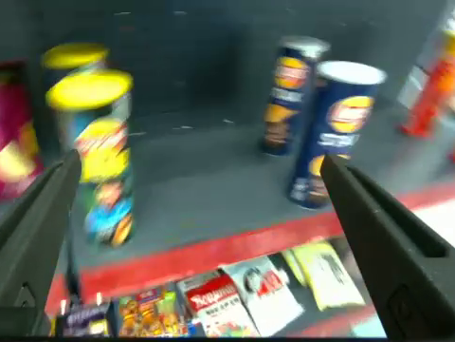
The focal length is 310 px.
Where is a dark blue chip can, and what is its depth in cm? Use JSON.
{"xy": [349, 80], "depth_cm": 39.0}
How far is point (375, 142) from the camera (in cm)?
65.8
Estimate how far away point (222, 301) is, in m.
0.753
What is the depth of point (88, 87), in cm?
29.2
